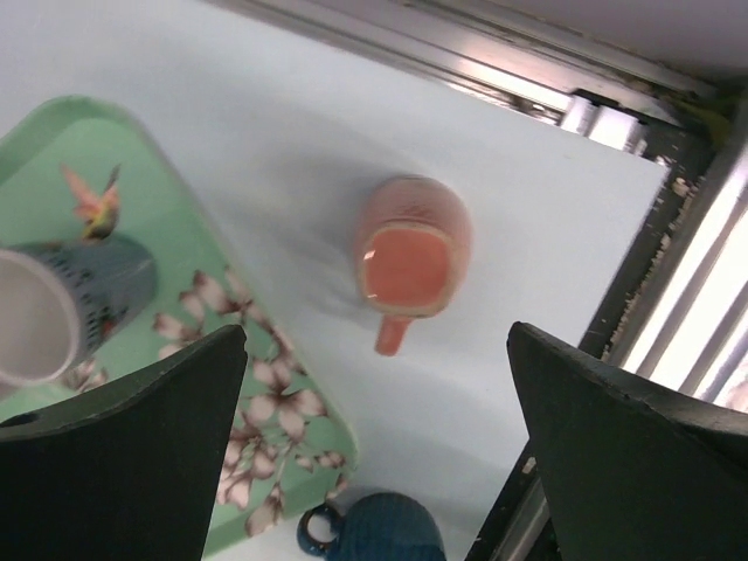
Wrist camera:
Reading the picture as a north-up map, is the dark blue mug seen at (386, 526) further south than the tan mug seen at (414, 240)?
yes
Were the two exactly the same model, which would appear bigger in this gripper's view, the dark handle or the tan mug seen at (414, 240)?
the tan mug
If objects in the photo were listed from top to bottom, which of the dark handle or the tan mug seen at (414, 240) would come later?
the dark handle
